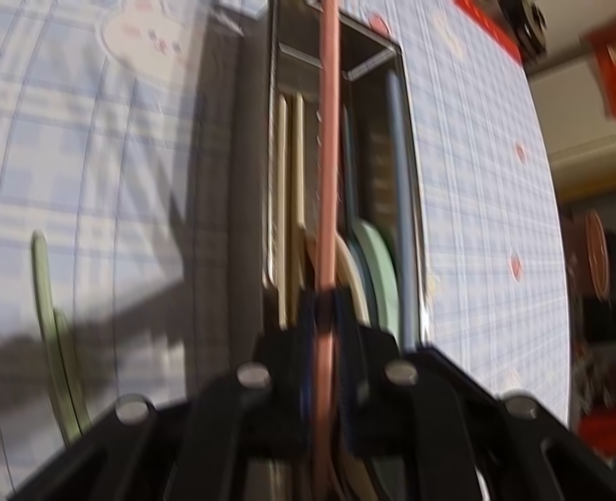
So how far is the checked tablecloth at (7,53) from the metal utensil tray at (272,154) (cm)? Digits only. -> 12.7
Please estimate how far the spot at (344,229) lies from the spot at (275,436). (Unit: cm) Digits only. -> 15.0
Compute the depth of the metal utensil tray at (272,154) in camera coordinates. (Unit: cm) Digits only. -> 14.3
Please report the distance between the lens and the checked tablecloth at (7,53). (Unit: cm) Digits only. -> 11.0
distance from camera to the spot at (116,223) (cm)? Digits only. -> 14.1
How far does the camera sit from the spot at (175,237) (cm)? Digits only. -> 15.6
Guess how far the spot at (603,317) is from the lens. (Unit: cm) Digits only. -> 260.6
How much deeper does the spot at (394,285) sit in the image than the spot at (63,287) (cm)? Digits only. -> 6.6
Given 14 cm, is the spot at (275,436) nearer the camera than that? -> yes
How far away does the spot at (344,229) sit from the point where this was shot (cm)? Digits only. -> 21.1
